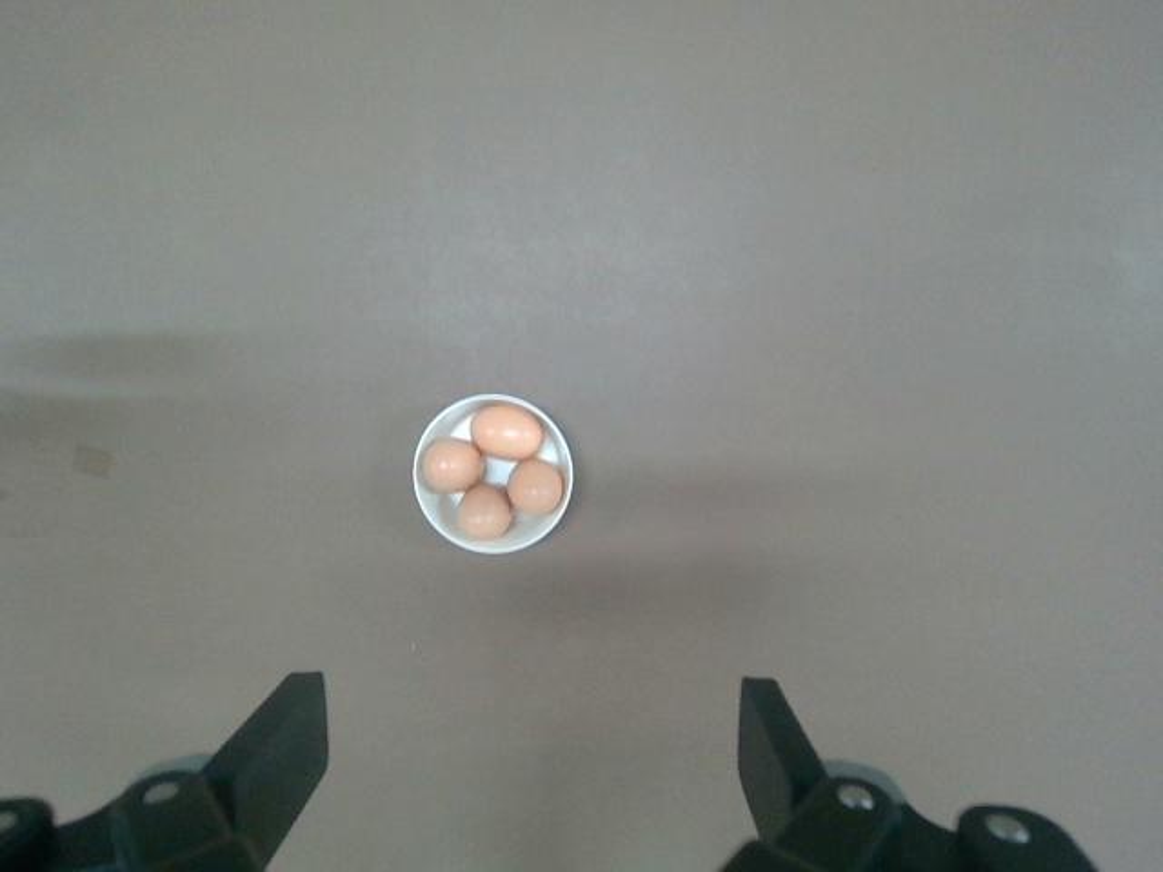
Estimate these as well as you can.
Am I right that the smooth tan-brown egg seen at (535, 480) is wider than 0.1 m? Answer: No
What's the bowl's width? Use m. Round it. Answer: Looks like 0.12 m.
